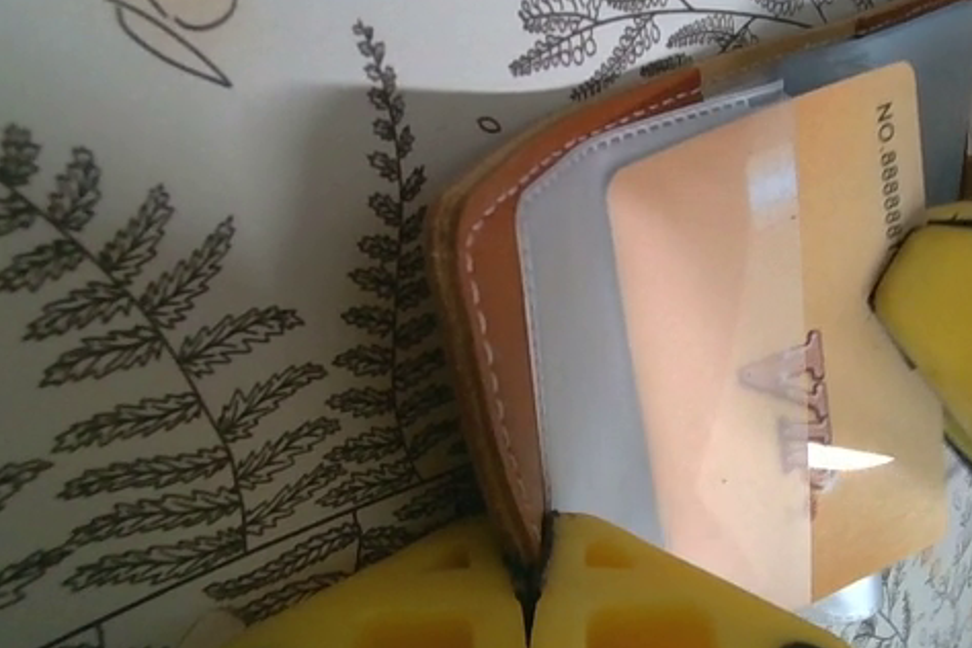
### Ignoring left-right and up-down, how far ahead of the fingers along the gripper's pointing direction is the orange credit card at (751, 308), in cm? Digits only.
2.8

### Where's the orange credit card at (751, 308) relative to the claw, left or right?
right

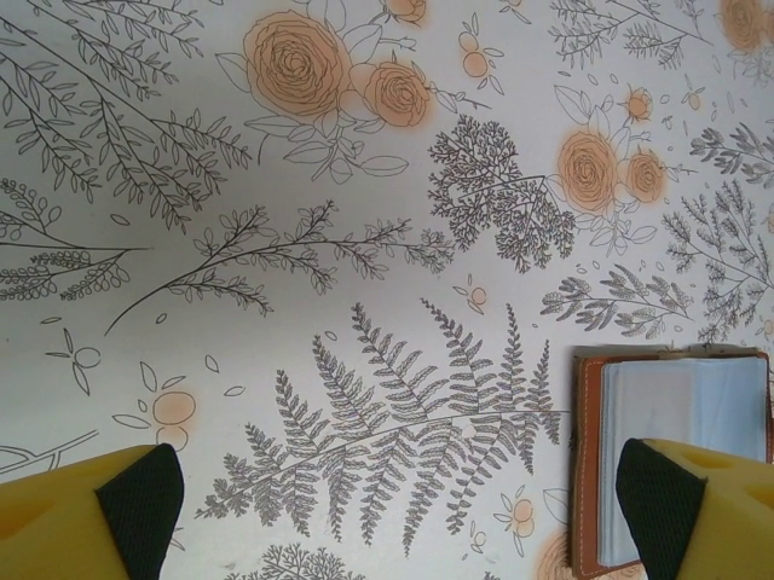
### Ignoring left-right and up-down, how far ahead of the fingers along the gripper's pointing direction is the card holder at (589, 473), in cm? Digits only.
9.0

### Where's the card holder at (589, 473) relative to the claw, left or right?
right

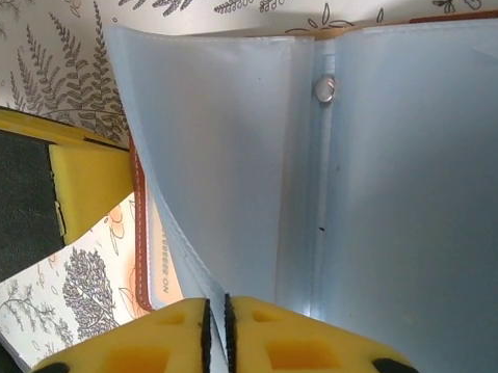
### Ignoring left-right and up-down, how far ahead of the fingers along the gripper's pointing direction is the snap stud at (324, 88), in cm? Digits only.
3.2

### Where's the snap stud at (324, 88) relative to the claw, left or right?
right

